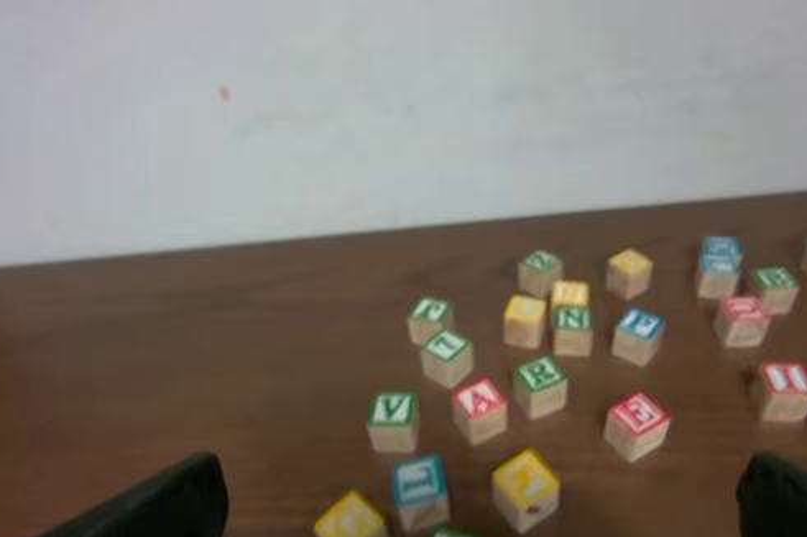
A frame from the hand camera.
gripper aperture needed for the yellow block at (526, 478) (centimeters)? Answer in JSON.

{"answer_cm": 3.0}

Distance of the yellow block at (526, 478) from the lens (centimeters)? Answer in JSON.

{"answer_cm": 32.6}

